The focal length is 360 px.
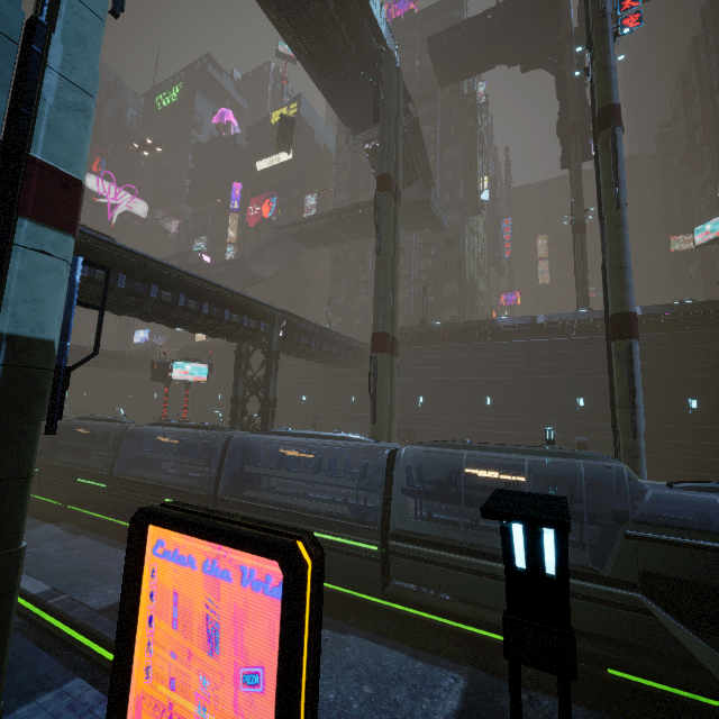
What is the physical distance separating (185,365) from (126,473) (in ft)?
28.3

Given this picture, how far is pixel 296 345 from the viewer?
24.8 m

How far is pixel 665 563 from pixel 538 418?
18.8m

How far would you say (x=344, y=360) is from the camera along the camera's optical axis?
1206 inches

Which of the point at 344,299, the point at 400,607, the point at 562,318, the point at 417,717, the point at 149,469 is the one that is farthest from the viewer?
the point at 344,299

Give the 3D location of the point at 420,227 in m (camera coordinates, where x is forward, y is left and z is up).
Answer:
(39.22, -6.68, 14.40)

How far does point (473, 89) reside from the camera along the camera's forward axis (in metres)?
52.7

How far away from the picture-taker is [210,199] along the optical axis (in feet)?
221

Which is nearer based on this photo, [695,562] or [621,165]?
[695,562]

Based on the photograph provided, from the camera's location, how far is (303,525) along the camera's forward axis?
1382 centimetres

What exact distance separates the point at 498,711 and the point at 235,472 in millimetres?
12649

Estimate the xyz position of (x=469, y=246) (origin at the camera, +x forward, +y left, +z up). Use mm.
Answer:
(42375, -12911, 13308)

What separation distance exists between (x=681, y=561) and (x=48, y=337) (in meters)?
14.4

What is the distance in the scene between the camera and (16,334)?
5934 mm

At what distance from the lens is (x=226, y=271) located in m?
46.1

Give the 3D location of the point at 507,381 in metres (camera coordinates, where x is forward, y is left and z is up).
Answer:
(27.64, -11.36, -1.68)

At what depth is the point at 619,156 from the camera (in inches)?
580

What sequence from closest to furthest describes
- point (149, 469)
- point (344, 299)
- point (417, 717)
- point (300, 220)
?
point (417, 717)
point (149, 469)
point (300, 220)
point (344, 299)

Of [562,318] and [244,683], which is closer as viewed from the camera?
[244,683]

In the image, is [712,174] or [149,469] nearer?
[149,469]

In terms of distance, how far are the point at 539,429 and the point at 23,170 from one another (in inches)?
1131

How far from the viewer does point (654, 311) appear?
24500 millimetres

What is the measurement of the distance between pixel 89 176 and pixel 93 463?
7670 cm
